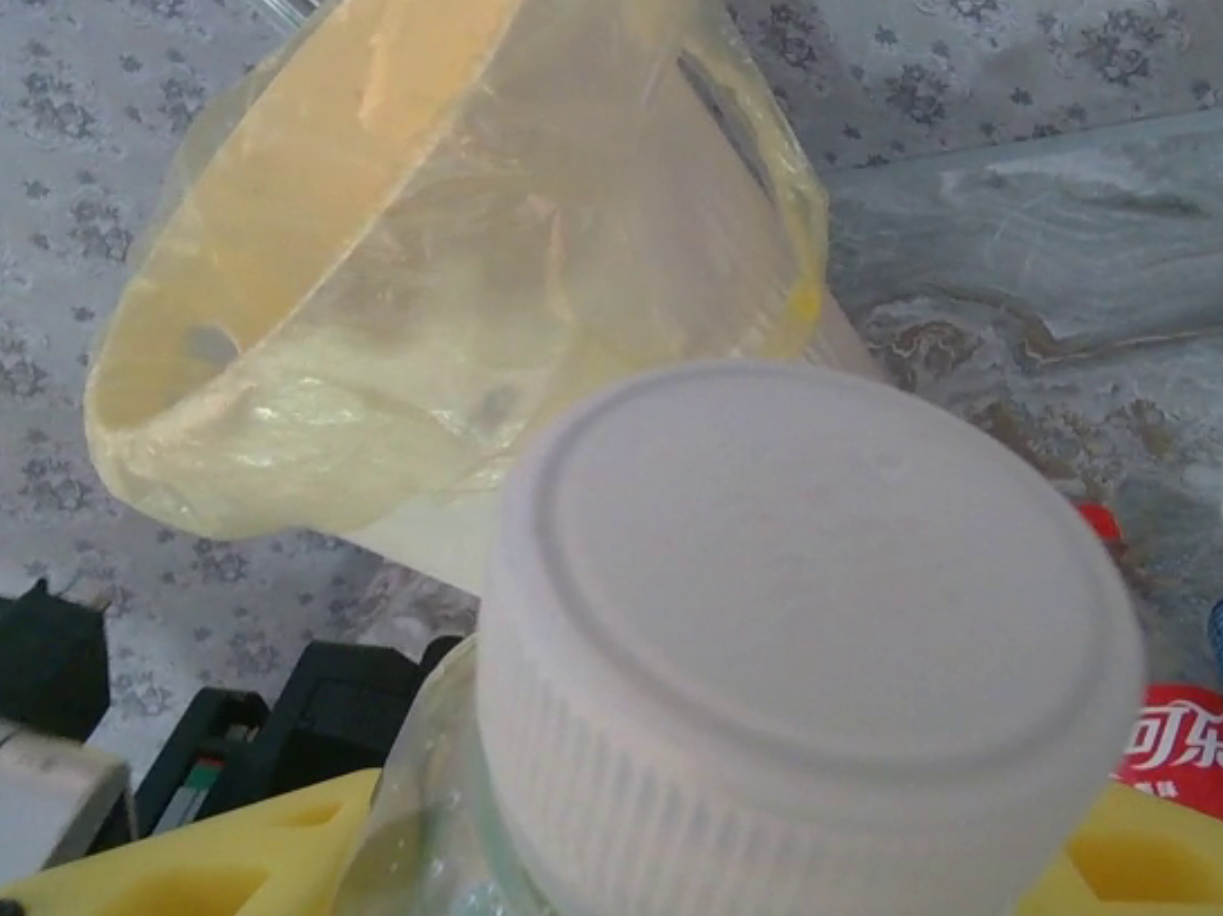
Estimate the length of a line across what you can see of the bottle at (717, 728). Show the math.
True size ≈ 3.5 cm
Endpoints: (478, 628), (1042, 865)
Size in the image = √((1042 - 478)² + (865 - 628)²) = 612 px
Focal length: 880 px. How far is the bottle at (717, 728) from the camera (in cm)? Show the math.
Depth = focal length · true size / size in the image = 880 · 3.5 / 612 = 5.0 cm
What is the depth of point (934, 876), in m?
0.05
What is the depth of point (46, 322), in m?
0.61
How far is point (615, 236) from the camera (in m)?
0.23
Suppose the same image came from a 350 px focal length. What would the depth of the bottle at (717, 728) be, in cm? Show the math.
Depth = focal length · true size / size in the image = 350 · 3.5 / 612 = 2.0 cm
